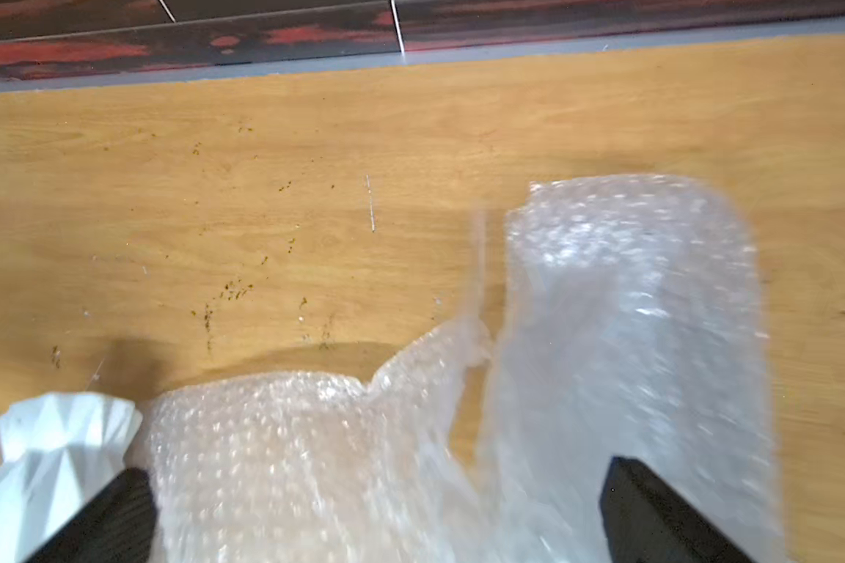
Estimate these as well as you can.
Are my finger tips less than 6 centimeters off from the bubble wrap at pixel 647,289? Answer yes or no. No
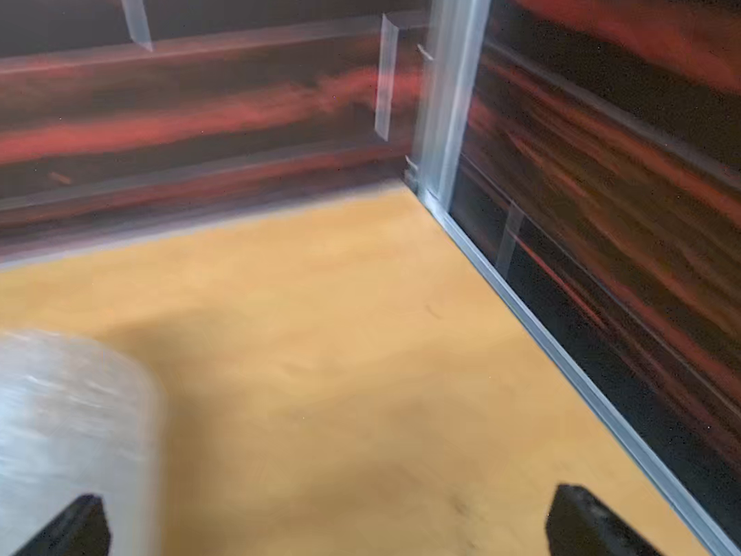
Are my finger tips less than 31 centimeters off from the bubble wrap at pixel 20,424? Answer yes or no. Yes
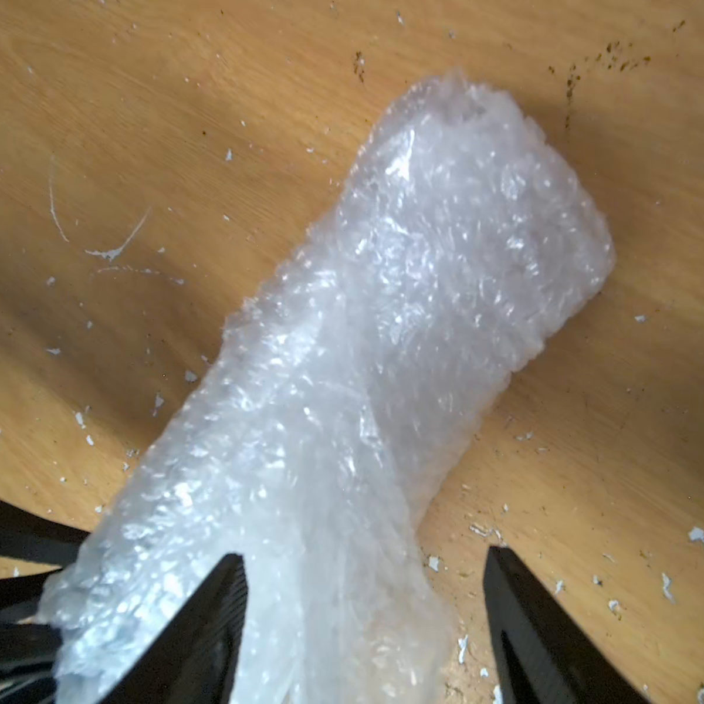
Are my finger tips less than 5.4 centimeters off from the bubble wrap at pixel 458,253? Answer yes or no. No
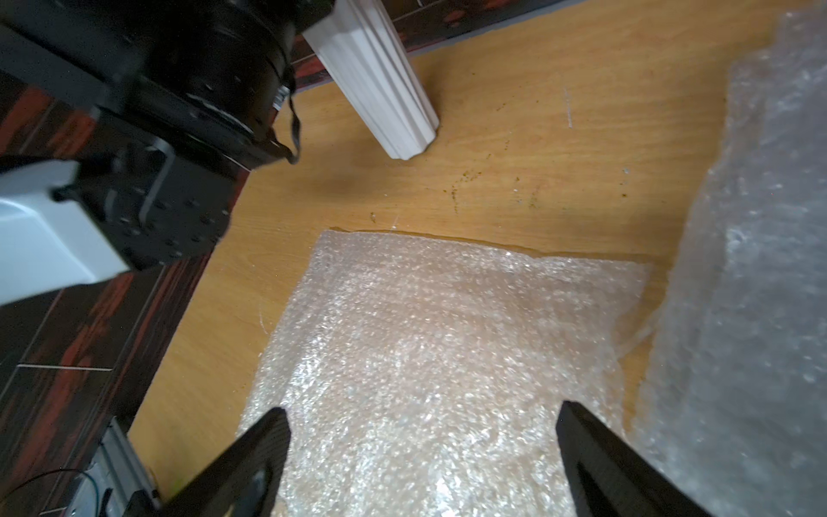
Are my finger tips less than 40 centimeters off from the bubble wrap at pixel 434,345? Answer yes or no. Yes
